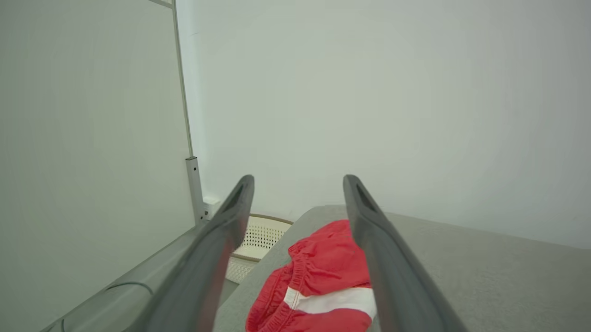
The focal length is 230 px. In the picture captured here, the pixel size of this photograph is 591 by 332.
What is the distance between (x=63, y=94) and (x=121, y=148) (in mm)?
183

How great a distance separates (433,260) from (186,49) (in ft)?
3.175

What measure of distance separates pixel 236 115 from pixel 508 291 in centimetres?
82.7

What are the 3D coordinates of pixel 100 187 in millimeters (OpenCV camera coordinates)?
(-531, 35, 591)

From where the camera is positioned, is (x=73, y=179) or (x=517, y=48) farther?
(x=73, y=179)

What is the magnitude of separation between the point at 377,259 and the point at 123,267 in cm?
85.4

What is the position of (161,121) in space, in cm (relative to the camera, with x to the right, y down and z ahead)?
(-44.9, -18.0, 74.5)

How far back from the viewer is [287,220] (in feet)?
2.730

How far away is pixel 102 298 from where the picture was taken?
0.615m

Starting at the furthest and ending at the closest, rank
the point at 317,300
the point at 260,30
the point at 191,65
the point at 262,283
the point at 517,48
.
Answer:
the point at 191,65 > the point at 260,30 > the point at 517,48 > the point at 262,283 > the point at 317,300

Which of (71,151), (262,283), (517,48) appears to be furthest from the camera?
(71,151)

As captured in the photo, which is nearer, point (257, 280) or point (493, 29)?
point (257, 280)

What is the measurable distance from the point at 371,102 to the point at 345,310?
1.783ft

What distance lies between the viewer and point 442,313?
0.050 meters

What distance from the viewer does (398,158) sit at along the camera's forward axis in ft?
2.051

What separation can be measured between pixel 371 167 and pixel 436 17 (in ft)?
1.319

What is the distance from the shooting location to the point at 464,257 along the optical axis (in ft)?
1.140

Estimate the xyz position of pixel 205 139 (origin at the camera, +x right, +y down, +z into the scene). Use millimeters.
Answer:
(-361, -145, 905)

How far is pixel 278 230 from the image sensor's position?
2.708 ft

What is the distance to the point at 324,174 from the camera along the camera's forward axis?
730 mm

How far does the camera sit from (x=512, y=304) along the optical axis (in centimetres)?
25.9

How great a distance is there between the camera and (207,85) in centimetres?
84.3

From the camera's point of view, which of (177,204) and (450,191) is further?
(177,204)
